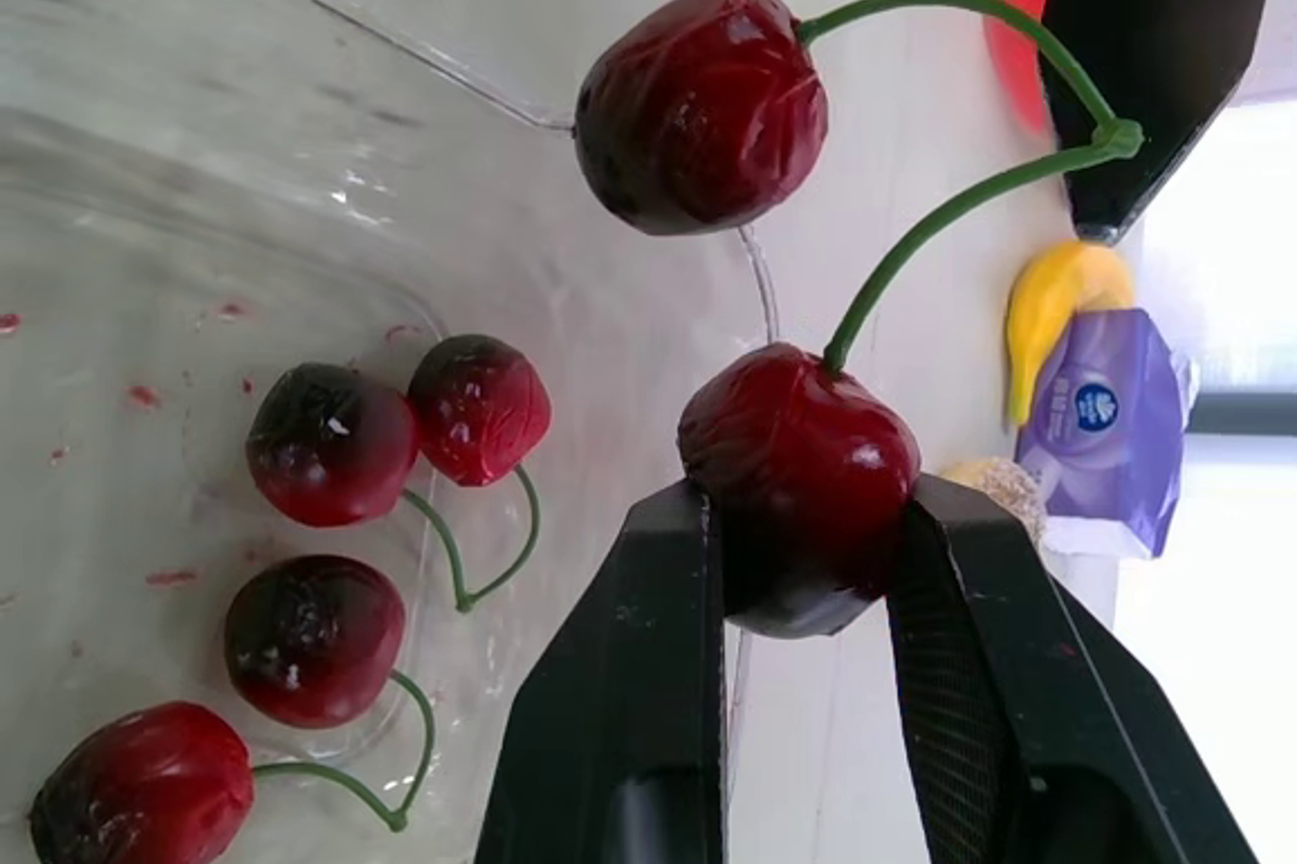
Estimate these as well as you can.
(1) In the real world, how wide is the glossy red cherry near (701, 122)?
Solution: 0.028 m.
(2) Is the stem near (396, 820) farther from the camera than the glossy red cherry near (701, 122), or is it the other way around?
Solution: The stem.
